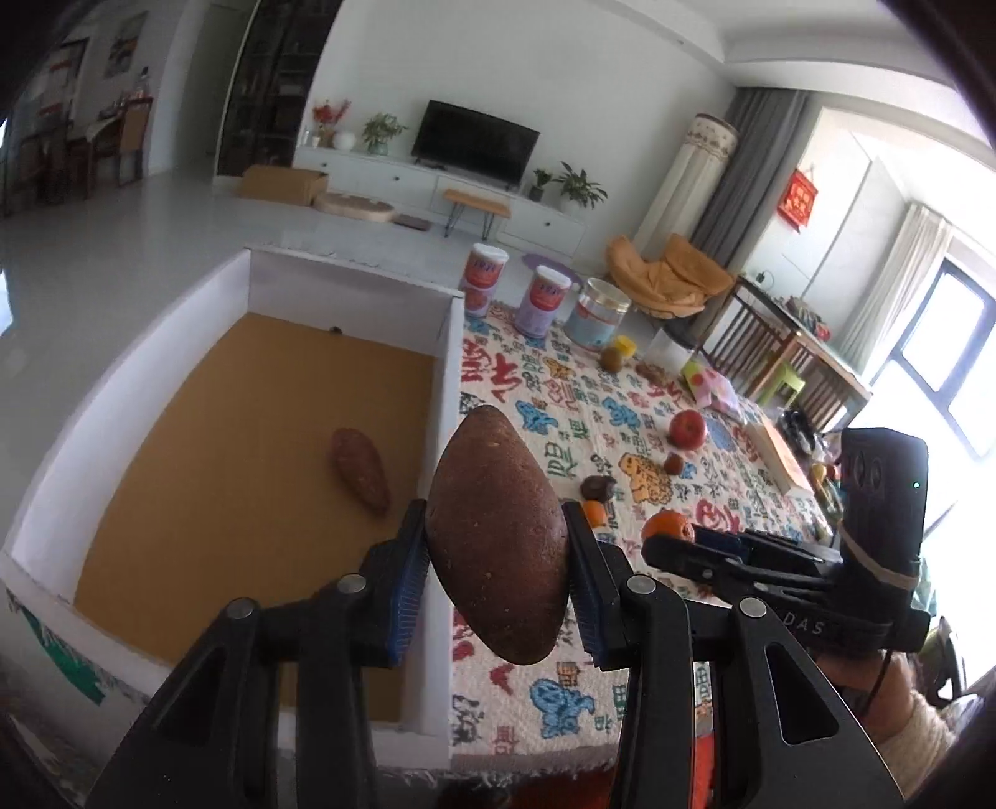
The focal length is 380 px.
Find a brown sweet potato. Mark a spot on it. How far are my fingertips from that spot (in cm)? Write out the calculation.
Where the fingertips would meet: pixel (492, 511), depth ≈ 13.1 cm
Brown sweet potato: pixel (496, 529), depth ≈ 9.4 cm
Ahead = object depth − fingertip depth = 9.4 − 13.1 = -3.7 cm
Right of the fingertips ≈ 0.1 cm
Down from the fingertips ≈ -0.5 cm
Total distance = √(ahead² + right² + down²) = √((-3.7)² + 0.1² + (-0.5)²) = 3.7 cm
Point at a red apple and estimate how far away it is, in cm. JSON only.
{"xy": [686, 430], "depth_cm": 56.8}
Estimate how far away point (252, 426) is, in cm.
33.8
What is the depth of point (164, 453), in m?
0.270
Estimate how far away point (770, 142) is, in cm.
167.8
